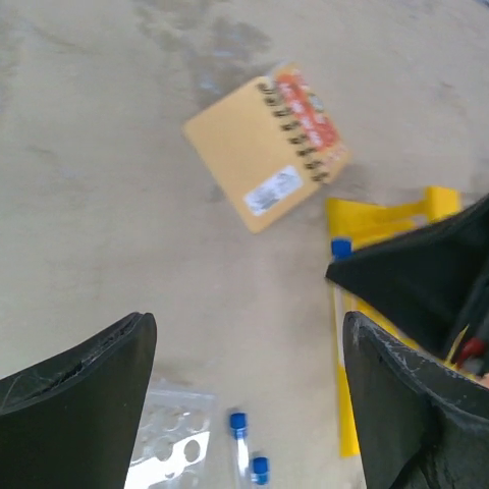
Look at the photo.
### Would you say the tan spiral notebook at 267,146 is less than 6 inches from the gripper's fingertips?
no

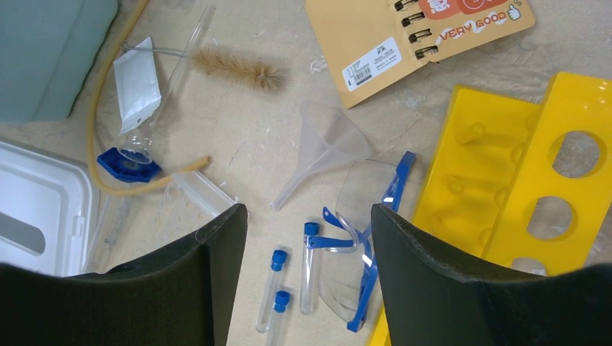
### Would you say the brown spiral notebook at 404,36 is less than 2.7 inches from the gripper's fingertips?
no

